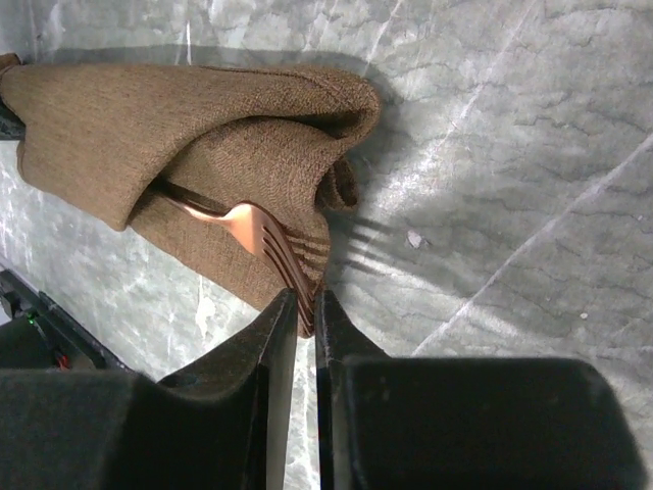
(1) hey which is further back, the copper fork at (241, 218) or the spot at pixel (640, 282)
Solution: The copper fork at (241, 218).
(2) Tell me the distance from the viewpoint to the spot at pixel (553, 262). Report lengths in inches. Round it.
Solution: 5 in.
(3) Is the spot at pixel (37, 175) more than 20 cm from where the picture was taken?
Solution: Yes.
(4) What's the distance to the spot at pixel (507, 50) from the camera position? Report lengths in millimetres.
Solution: 115 mm.
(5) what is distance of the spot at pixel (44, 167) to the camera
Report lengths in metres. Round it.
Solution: 0.25 m.
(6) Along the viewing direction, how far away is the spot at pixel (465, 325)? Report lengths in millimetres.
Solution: 154 mm.
